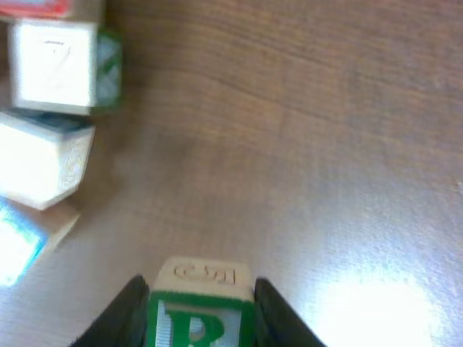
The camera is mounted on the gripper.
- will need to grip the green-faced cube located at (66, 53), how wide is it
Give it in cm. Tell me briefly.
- The green-faced cube located at (66, 53): about 3.9 cm.
